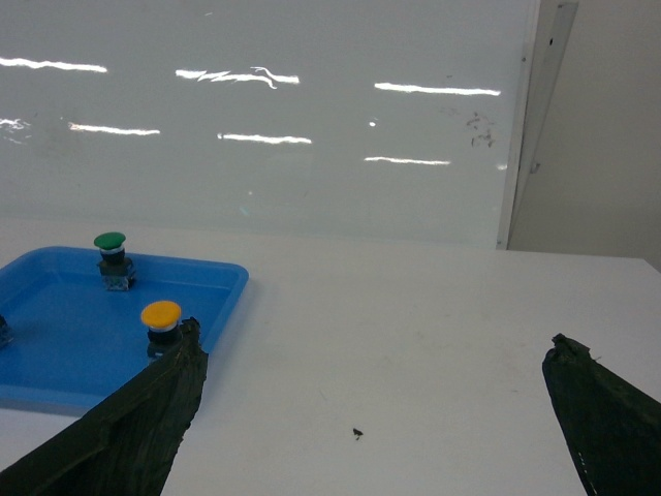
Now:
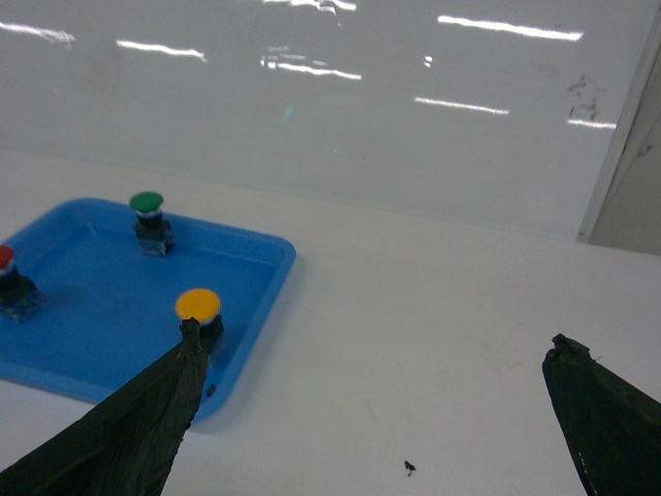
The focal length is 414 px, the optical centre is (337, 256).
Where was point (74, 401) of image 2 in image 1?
[45, 414]
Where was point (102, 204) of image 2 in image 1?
[67, 250]
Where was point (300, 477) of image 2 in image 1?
[260, 452]
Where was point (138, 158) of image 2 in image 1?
[98, 214]
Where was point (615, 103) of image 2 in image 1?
[504, 132]
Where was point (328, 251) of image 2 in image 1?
[279, 274]
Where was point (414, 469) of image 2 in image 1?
[362, 434]
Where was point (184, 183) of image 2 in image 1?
[143, 231]
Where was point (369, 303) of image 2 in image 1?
[316, 311]
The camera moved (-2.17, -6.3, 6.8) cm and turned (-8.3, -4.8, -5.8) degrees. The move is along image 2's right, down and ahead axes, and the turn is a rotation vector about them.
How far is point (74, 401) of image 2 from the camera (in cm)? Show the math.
Same point in image 1: (45, 414)
Lens distortion: small
Corrected for the turn = (45, 414) rotated by (8.3, 4.8, 5.8) degrees = (93, 317)
Disparity in y = 317 - 401 = -84 px
Pixels from centre = 317 - 256 = 61 px
Depth = (focal length · move down - pixels from centre · move ahead) / disparity = (414 · (-6.3) - 61 · 6.8) / (-84) = (-2608.2 - 414.8) / (-84) = -3023 / (-84) = 36.0 cm
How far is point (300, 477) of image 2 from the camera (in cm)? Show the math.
Same point in image 1: (260, 452)
Lens distortion: small
Corrected for the turn = (260, 452) rotated by (8.3, 4.8, 5.8) degrees = (283, 375)
Disparity in y = 375 - 477 = -102 px
Pixels from centre = 375 - 256 = 119 px
Depth = (focal length · move down - pixels from centre · move ahead) / disparity = (414 · (-6.3) - 119 · 6.8) / (-102) = (-2608.2 - 809.2) / (-102) = -3417.4 / (-102) = 33.5 cm
